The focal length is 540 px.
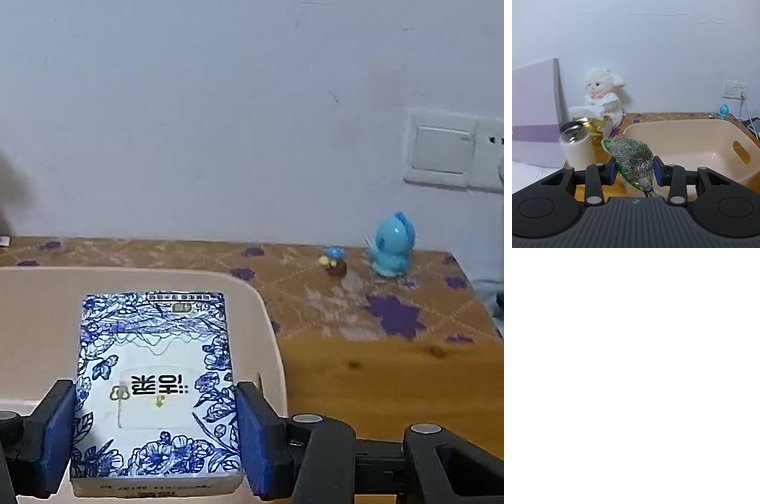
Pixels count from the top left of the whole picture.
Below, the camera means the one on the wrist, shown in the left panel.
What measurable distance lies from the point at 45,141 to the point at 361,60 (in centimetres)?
37.5

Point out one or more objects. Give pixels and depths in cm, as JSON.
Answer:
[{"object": "blue-and-white tissue pack", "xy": [153, 385], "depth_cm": 13.1}]

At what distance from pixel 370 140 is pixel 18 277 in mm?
420

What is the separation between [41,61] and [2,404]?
0.388 m

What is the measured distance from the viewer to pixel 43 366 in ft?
1.206

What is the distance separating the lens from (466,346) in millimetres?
479

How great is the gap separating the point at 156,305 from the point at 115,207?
51.1cm

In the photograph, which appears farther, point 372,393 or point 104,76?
point 104,76

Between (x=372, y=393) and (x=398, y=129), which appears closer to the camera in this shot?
(x=372, y=393)

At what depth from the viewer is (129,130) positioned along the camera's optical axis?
59.4cm

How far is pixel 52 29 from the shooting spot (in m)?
0.538

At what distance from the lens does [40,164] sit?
0.609 m

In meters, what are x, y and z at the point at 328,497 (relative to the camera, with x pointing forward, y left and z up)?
(0.072, -0.012, -0.035)

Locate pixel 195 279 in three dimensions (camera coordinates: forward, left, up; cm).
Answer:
(34.4, 3.6, -1.8)

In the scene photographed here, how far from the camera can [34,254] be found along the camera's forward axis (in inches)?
23.96

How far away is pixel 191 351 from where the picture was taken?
13.9 cm

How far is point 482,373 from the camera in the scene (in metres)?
0.442

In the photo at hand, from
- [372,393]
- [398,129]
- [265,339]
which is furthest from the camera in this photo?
[398,129]
